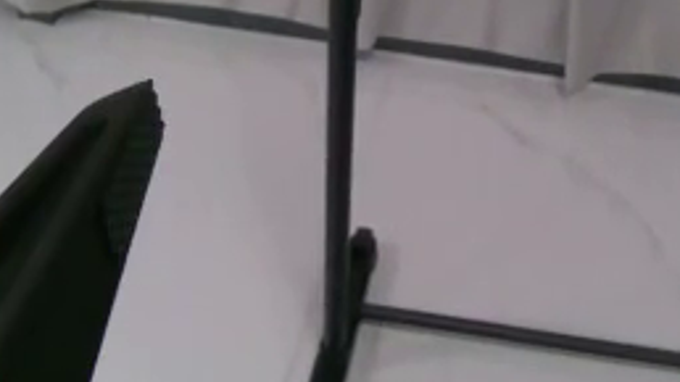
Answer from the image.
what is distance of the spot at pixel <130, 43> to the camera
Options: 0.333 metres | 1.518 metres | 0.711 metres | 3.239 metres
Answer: 1.518 metres
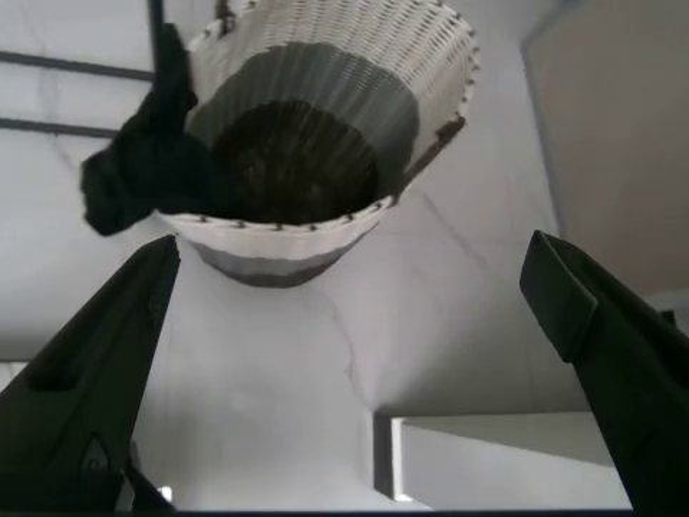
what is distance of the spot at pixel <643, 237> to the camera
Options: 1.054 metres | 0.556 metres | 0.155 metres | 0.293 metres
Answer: 1.054 metres
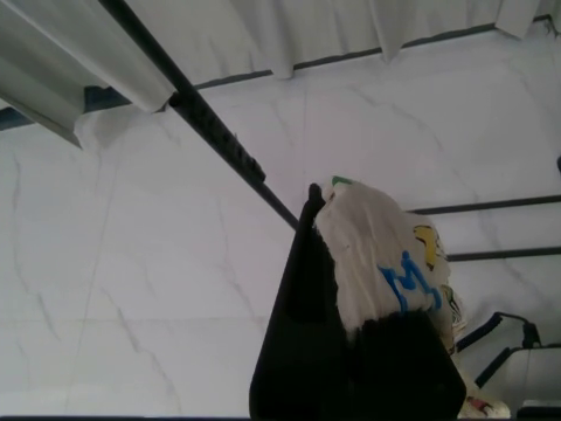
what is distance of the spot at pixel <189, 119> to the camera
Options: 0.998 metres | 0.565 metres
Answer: 0.565 metres
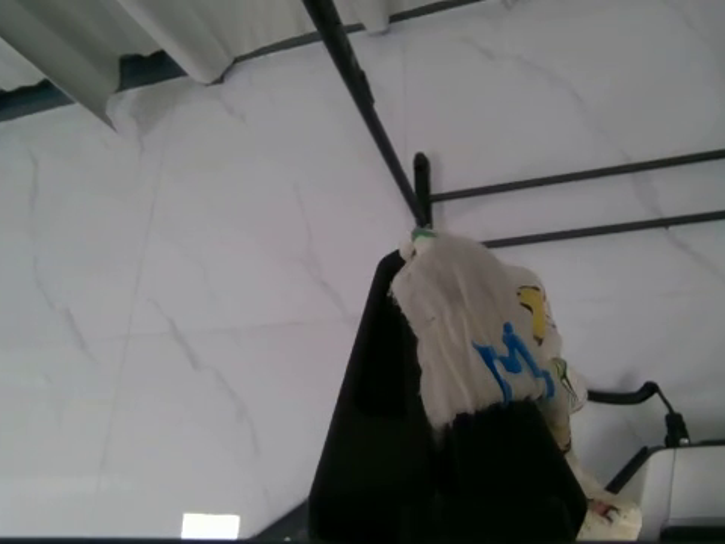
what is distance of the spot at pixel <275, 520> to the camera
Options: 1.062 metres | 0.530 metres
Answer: 1.062 metres
